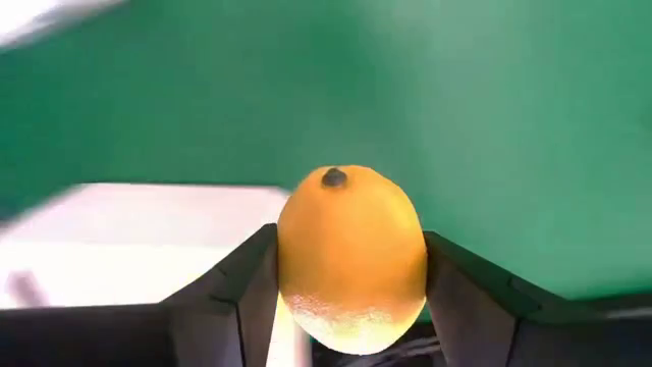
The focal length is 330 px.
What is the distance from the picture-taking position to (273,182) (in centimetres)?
25.1

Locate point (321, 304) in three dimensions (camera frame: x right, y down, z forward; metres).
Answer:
(-0.002, 0.033, 0.090)

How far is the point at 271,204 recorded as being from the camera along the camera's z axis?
0.786 ft

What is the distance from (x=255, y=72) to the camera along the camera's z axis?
8.26 inches

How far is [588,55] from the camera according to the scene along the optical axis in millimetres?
199

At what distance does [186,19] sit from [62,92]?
0.104 m

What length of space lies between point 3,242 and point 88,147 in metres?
0.081

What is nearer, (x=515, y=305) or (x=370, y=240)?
(x=515, y=305)

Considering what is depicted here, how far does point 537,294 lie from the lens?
6.6 centimetres

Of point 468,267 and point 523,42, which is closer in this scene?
point 468,267

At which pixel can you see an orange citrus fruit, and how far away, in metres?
(350, 259), 0.086 metres

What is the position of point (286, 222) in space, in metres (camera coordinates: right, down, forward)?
(-0.012, 0.011, 0.096)

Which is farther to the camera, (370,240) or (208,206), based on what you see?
(208,206)

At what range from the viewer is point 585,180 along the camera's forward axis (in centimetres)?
24.2

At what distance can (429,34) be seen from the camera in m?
0.196

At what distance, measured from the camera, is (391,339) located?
9.9 cm

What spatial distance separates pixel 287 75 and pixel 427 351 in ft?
0.934

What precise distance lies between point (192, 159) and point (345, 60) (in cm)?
13.1
